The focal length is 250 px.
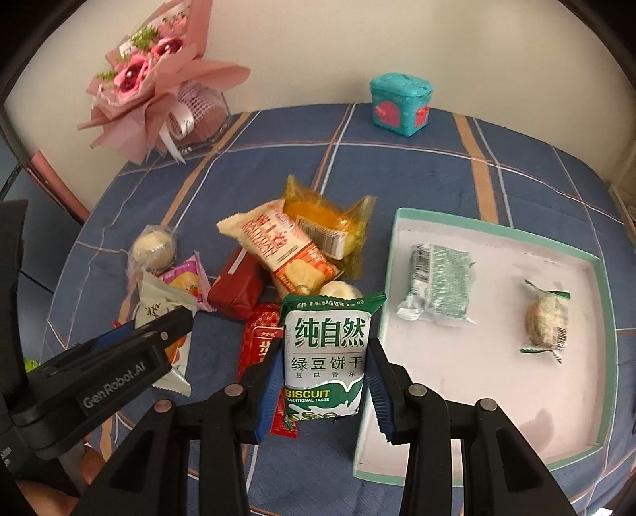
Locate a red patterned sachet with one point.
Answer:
(260, 337)

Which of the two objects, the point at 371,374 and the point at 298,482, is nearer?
the point at 371,374

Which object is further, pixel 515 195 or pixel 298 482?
pixel 515 195

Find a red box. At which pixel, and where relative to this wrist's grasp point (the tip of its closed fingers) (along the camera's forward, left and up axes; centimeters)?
[235, 290], offset (7.3, 7.7, 2.7)

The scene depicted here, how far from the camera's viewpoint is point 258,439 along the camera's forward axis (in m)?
0.063

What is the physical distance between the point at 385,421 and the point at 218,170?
1.263 ft

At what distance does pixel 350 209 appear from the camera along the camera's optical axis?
0.661 ft

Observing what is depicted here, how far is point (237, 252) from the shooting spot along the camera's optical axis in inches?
9.00

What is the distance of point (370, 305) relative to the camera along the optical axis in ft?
0.371

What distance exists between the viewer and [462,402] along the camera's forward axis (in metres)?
0.157

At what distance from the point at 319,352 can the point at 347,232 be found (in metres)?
0.118

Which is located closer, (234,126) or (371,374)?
(371,374)

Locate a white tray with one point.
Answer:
(572,401)

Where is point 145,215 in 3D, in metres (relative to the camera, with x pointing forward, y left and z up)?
(0.324, 0.300, 0.109)

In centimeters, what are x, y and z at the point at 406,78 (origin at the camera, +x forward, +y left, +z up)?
(24.8, -12.2, 29.1)

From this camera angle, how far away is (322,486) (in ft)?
0.470

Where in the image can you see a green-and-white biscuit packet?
(328, 349)

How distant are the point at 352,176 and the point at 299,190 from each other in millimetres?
89

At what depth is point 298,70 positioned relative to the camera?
0.328 m

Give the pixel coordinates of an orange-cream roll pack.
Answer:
[278, 248]

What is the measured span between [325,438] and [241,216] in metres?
0.193

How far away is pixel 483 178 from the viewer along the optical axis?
0.248 meters

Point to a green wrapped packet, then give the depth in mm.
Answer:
(439, 284), 176 mm
